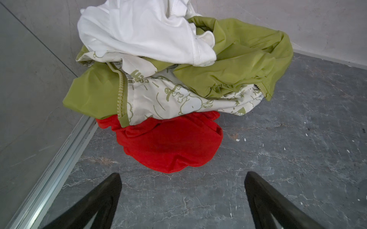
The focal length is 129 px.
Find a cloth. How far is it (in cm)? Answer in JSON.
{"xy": [170, 144], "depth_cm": 17.5}
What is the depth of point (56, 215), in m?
0.194
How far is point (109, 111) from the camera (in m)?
0.150
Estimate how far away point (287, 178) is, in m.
0.218
